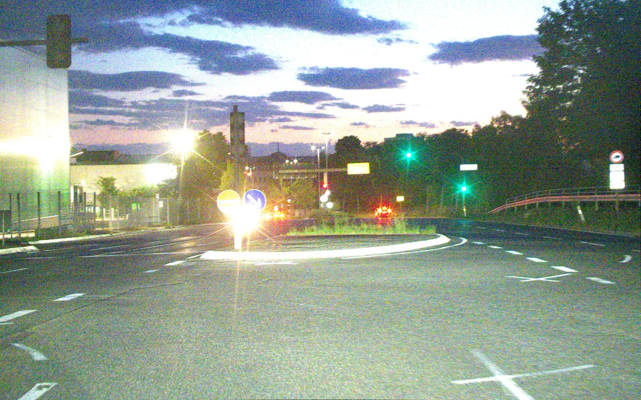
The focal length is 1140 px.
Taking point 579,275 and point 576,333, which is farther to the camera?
point 579,275

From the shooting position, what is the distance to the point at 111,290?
18.9 meters

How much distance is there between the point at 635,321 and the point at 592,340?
1982 millimetres

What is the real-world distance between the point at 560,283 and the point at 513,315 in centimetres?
556

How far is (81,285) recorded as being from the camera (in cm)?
2041

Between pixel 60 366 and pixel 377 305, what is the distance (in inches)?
264

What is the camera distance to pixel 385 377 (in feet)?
32.1

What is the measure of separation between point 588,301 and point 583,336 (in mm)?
4054

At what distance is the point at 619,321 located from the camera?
45.6 feet

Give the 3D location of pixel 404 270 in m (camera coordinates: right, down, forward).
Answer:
(1.71, 1.47, 22.78)

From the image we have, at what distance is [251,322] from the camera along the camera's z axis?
46.0 feet

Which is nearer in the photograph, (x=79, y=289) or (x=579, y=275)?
(x=79, y=289)

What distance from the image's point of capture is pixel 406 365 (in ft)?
34.5

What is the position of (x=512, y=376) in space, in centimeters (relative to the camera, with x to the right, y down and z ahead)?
(168, 156, 989)

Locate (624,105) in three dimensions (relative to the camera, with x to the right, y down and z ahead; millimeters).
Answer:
(17098, -5040, 63876)

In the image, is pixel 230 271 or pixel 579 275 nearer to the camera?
pixel 579 275

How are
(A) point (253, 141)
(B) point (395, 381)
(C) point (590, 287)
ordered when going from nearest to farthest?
(B) point (395, 381), (C) point (590, 287), (A) point (253, 141)

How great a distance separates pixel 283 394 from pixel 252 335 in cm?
397

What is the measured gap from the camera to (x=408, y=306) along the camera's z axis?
16.1 metres

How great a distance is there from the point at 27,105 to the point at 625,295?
63.2m

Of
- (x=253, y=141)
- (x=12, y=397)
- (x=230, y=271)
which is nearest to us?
(x=12, y=397)

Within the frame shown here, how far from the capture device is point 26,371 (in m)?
9.94

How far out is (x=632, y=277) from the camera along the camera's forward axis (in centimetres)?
2129
